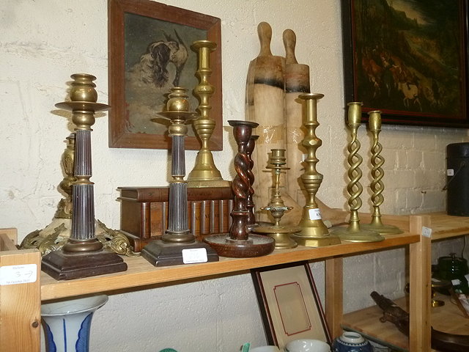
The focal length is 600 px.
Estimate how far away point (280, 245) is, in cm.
117.2
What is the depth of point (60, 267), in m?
0.947
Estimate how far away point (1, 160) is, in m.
1.195
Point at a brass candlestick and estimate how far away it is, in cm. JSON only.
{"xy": [83, 196], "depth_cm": 100.4}
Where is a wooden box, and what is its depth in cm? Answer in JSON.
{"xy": [156, 212], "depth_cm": 115.5}
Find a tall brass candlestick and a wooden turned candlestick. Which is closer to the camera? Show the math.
Tall brass candlestick: at (312, 181), depth ≈ 124.4 cm
Wooden turned candlestick: at (240, 202), depth ≈ 111.4 cm
Comparison: 111.4 < 124.4
Closer to the camera: wooden turned candlestick
